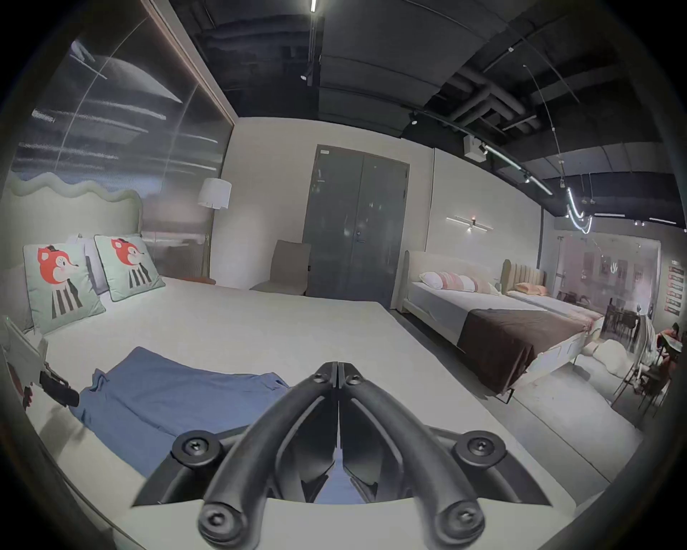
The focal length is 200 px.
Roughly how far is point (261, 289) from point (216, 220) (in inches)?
67.20

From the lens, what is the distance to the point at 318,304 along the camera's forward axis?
118.1 cm

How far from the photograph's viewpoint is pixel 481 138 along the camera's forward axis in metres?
2.02

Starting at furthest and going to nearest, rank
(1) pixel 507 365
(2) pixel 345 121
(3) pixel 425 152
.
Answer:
(3) pixel 425 152 > (2) pixel 345 121 > (1) pixel 507 365

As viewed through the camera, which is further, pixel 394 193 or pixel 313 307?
pixel 394 193

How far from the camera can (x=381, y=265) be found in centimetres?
301.1

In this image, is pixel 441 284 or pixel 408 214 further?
pixel 408 214

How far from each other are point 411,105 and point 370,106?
0.55m

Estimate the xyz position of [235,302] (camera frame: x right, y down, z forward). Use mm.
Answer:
(-576, 137, 981)

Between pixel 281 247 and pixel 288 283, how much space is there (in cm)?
38.3

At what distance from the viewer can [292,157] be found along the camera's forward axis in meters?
2.54

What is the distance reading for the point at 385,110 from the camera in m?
2.10

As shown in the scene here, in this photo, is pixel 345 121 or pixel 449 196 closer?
pixel 345 121

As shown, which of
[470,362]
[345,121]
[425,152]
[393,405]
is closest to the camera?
[393,405]

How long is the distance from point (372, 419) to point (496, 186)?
4.72 meters

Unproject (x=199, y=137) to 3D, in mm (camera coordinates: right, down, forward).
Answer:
(-1711, -1646, 1629)

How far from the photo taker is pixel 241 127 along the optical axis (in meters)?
2.33

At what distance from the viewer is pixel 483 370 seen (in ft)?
3.98

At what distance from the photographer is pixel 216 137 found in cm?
200.0

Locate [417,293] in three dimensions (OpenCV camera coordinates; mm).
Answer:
(986, 232, 2584)

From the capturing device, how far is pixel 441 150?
9.229ft

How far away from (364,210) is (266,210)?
1382mm

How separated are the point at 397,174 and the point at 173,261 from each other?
3.22 meters
